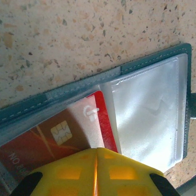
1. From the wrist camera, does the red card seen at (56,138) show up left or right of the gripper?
My answer: left.
